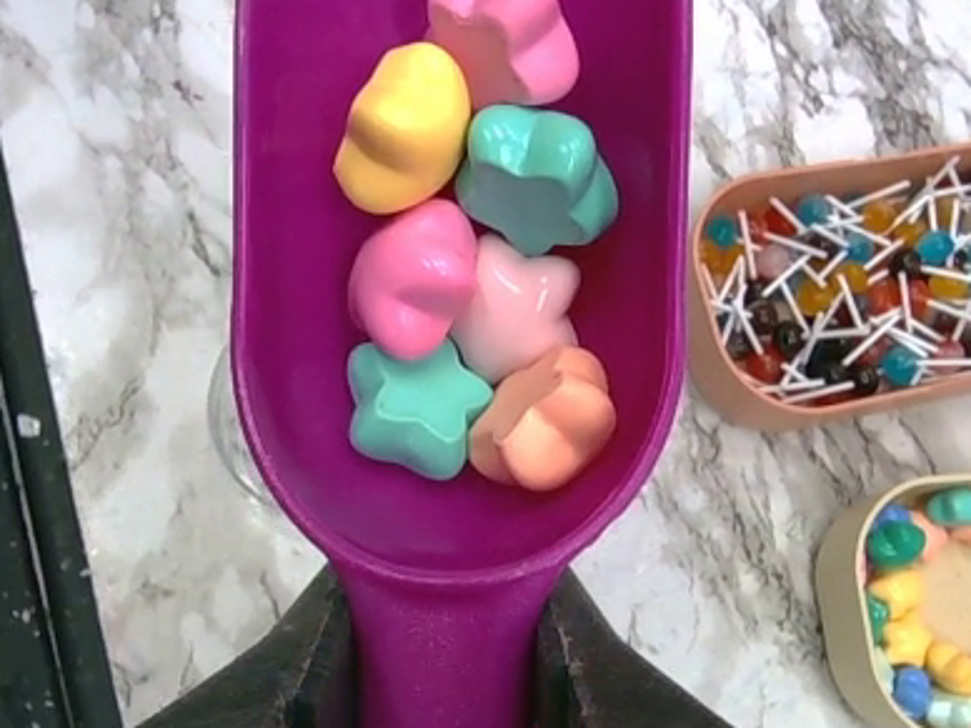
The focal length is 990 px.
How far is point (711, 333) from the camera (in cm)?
37.7
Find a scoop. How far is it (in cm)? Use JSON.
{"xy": [451, 569], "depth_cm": 12.0}
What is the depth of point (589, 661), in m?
0.102
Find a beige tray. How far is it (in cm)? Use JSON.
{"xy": [839, 559], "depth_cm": 37.9}
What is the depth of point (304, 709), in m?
0.091
